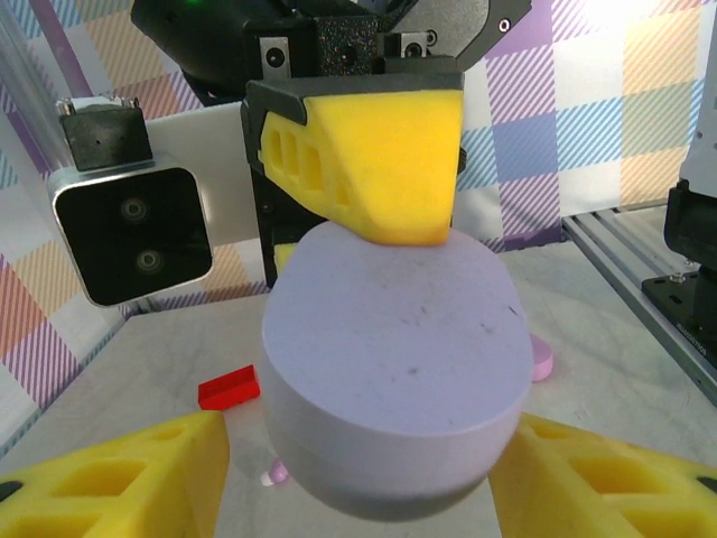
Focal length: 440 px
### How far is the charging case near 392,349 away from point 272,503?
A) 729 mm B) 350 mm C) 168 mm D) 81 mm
B) 350 mm

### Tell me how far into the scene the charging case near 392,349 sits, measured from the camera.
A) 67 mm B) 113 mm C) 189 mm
A) 67 mm

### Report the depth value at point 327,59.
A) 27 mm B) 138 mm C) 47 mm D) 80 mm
B) 138 mm

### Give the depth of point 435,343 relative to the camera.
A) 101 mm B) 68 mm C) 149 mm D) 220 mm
B) 68 mm

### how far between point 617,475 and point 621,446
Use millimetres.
5 mm.

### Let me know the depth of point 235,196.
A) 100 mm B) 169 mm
B) 169 mm

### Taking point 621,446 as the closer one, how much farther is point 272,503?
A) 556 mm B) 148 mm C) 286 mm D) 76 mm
C) 286 mm

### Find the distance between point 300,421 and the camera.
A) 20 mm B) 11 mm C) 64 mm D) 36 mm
C) 64 mm

